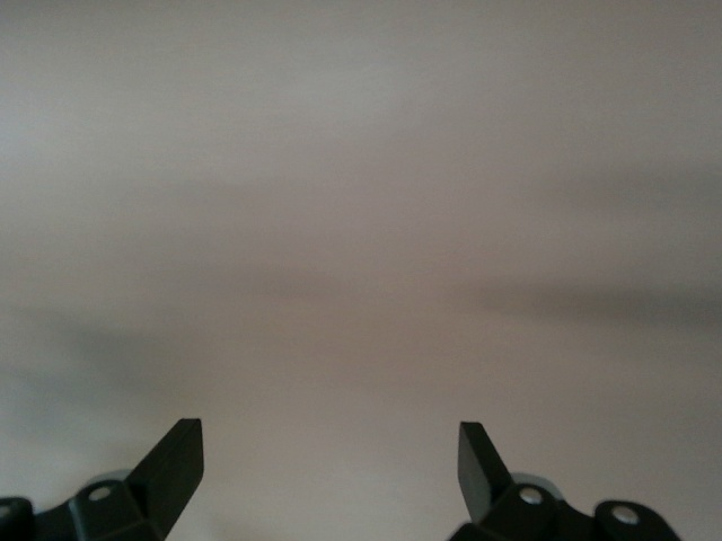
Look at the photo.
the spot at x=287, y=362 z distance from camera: 51.5 cm
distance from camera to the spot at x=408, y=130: 38.3 cm
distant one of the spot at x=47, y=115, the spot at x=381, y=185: the spot at x=47, y=115
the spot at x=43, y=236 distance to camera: 59.4 cm
